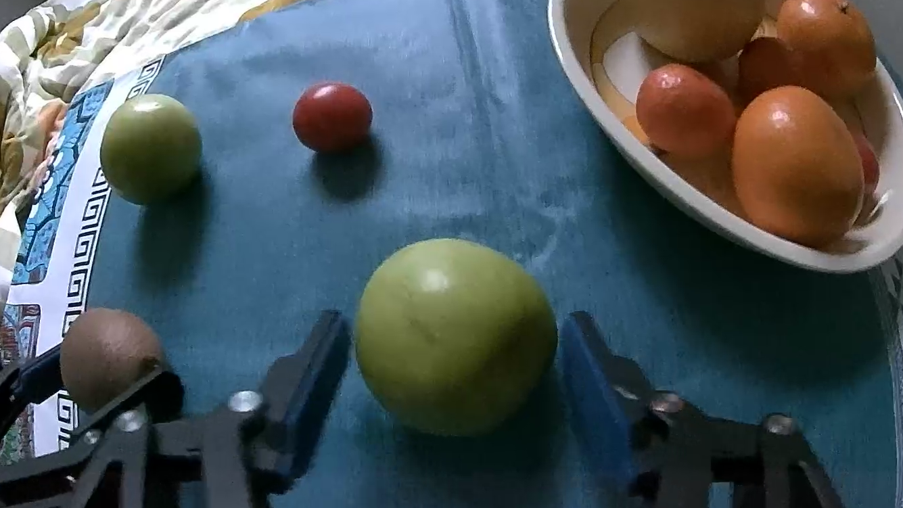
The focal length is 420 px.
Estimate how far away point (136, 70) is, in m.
0.251
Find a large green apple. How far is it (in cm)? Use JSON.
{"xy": [456, 330], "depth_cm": 8.7}
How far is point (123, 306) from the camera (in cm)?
15.5
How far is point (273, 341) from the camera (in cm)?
14.0
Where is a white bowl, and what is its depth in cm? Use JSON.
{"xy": [607, 80], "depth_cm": 16.4}
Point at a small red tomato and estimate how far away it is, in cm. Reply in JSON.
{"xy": [333, 113], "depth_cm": 15.7}
